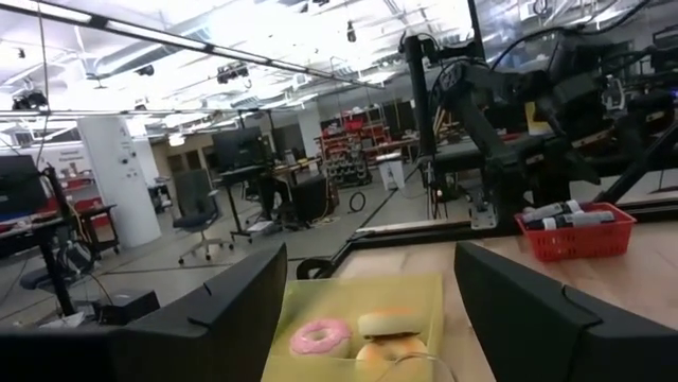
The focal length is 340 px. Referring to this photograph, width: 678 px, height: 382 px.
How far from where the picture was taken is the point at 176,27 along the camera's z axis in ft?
13.575

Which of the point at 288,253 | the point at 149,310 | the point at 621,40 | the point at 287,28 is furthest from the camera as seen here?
the point at 287,28

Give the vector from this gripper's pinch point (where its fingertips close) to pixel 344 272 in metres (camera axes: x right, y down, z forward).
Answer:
(-0.004, 0.143, 0.606)

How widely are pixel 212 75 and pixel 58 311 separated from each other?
12.647 ft

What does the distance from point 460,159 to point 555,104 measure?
0.592 meters

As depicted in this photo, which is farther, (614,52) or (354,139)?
(354,139)

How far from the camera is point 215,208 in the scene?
176.37 inches

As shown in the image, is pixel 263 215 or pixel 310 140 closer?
pixel 263 215

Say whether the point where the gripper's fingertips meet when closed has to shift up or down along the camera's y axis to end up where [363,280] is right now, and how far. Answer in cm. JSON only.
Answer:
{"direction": "down", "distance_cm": 10.8}

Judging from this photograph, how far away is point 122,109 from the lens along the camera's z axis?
5.382 metres

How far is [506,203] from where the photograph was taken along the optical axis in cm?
70.2

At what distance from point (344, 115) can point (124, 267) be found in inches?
159.16

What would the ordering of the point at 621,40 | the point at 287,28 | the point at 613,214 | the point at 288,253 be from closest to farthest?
the point at 621,40 → the point at 613,214 → the point at 288,253 → the point at 287,28

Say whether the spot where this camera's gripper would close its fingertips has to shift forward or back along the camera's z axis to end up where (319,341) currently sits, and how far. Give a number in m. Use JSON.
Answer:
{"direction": "forward", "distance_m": 0.321}

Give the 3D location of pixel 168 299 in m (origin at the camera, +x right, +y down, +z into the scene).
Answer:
(-1.703, 1.036, 3.352)

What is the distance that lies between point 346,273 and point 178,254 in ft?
16.077

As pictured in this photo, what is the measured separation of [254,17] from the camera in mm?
4450

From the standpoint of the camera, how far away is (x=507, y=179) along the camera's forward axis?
67.8cm

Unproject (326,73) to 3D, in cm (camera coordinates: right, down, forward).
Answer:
(-24.7, -195.6, 556.4)

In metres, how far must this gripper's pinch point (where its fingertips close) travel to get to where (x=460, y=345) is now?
0.366

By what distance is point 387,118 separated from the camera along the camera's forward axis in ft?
18.615

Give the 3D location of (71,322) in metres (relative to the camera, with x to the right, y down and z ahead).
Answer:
(-2.271, 1.070, 2.846)

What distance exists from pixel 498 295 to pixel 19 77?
5946 mm

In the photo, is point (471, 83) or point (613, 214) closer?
point (613, 214)

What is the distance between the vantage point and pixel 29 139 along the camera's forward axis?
469.0 centimetres

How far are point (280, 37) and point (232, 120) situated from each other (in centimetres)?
162.4

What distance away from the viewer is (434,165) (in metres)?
1.135
